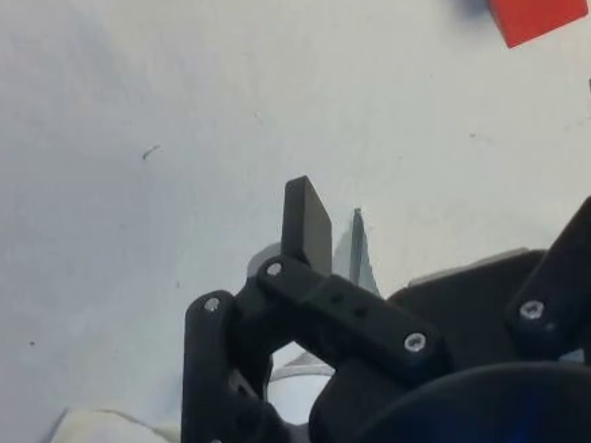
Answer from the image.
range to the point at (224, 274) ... 64.6 cm
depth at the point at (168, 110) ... 54.9 cm
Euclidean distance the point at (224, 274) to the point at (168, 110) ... 15.2 cm
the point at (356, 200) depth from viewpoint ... 60.7 cm
